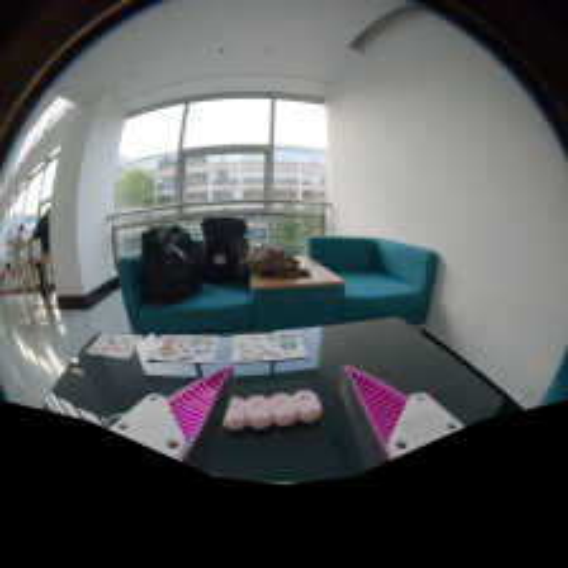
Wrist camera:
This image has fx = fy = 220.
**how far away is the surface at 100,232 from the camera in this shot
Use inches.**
87.9 in

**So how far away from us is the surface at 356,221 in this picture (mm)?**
2276 mm

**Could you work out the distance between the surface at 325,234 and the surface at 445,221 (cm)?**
214.5 cm

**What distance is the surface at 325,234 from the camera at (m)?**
3.158 m

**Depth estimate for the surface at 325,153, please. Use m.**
2.898 m

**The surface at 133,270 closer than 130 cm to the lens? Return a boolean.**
True

